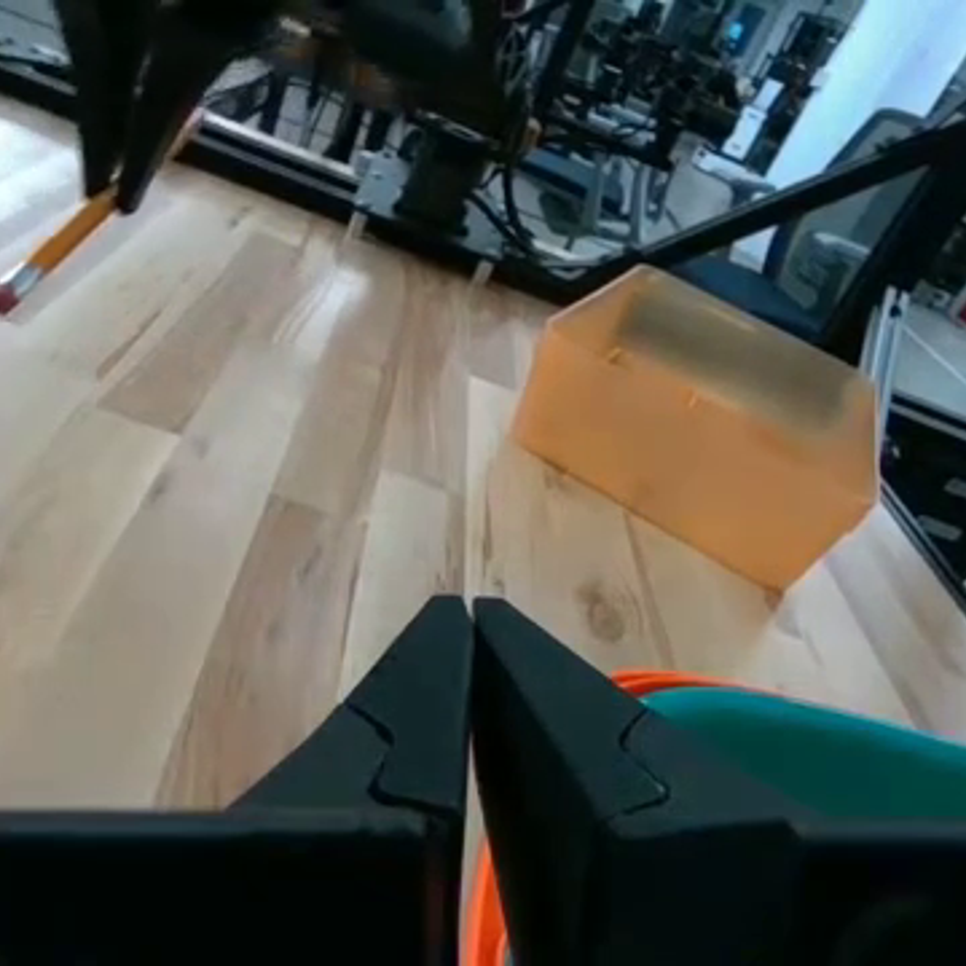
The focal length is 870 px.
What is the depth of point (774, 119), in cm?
361.7
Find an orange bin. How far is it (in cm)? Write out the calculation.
Pixel: (693, 411)
Endpoints: (546, 336), (867, 509)
Size in the image = sqrt((867 - 546)^2 + (509 - 336)^2) = 365 px
Physical size ≈ 17.8 cm
Distance = focal length * physical size / size in the image = 870 * 17.8 / 365 = 42.4 cm
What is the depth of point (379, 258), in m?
0.65
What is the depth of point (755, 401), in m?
0.63
